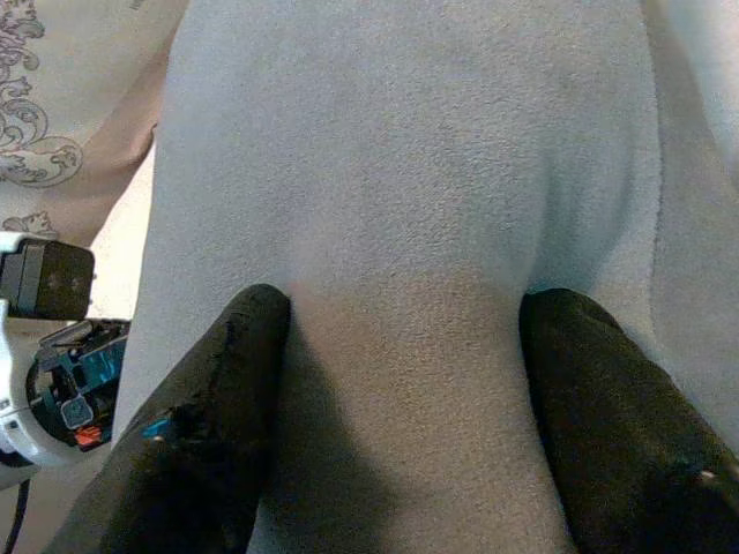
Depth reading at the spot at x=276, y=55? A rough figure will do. about 5 inches
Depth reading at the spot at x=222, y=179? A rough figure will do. about 5 inches
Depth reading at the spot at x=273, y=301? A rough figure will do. about 4 inches
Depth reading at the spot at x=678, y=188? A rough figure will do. about 4 inches
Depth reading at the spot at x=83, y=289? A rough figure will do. about 10 inches
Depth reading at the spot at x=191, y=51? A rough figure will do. about 6 inches
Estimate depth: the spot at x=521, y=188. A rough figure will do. about 3 inches
